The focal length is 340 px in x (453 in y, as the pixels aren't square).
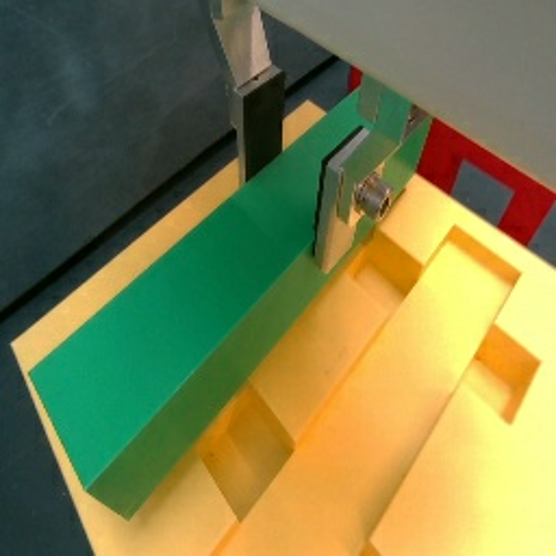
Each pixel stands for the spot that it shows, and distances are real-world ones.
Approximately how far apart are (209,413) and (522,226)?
218 mm

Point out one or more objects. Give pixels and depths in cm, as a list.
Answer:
- bar (196,348): 11.0 cm

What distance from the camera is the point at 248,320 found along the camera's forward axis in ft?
0.392

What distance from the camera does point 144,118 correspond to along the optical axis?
11.42 inches

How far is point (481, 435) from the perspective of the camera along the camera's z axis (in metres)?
0.144

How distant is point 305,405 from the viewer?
155 mm

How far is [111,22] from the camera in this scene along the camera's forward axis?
0.902ft

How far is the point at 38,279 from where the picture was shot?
255 millimetres

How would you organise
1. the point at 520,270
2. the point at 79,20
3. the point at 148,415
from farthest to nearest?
the point at 79,20, the point at 520,270, the point at 148,415

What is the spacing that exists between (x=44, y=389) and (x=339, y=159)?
0.342ft

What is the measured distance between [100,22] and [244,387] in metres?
0.253

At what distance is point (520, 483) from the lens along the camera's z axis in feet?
0.443

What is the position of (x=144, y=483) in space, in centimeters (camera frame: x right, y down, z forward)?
(-4.2, 5.1, 11.3)

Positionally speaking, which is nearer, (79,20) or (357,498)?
(357,498)

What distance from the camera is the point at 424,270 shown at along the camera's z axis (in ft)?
0.641

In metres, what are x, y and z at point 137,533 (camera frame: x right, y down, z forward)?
(-0.053, 0.075, 0.134)

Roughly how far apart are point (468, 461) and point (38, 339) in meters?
0.210

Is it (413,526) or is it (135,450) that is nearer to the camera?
(135,450)
